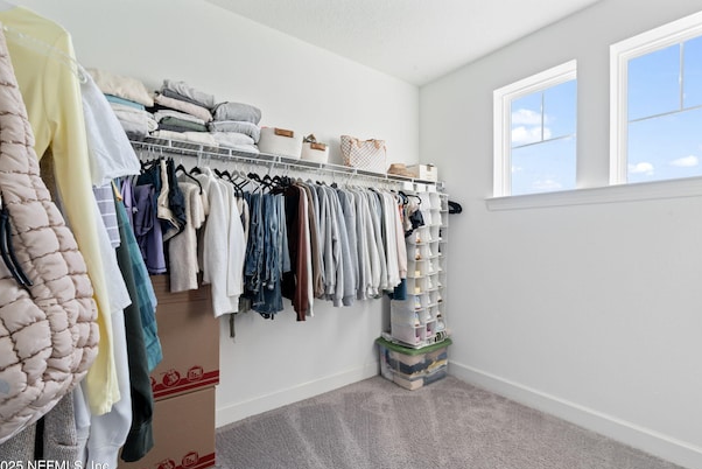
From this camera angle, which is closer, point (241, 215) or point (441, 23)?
point (241, 215)

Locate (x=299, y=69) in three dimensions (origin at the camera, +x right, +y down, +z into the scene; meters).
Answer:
(-0.38, -1.21, 2.55)

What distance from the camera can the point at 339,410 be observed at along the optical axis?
2.32 meters

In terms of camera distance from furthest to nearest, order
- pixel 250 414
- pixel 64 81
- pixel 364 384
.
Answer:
pixel 364 384
pixel 250 414
pixel 64 81

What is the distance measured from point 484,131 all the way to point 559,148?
559 millimetres

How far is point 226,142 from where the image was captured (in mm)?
1977

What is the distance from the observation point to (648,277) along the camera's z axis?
1.93m

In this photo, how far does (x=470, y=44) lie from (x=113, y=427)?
298cm

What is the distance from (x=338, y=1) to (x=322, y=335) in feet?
7.41

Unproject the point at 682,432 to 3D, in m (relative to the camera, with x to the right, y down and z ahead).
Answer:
(1.75, 1.04, 1.79)

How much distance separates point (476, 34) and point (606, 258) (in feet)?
5.72

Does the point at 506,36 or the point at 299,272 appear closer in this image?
the point at 299,272

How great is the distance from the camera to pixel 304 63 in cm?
258

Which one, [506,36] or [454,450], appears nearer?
[454,450]

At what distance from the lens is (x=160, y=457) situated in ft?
5.29

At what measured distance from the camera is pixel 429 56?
9.04 feet

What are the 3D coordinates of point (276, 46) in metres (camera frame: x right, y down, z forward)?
(-0.52, -1.32, 2.45)

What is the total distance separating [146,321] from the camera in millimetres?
1116

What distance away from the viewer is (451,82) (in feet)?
9.86

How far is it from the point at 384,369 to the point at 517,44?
2708 mm

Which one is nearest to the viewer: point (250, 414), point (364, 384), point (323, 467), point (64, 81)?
point (64, 81)

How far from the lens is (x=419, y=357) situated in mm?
2634

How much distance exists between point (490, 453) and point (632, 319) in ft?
3.70
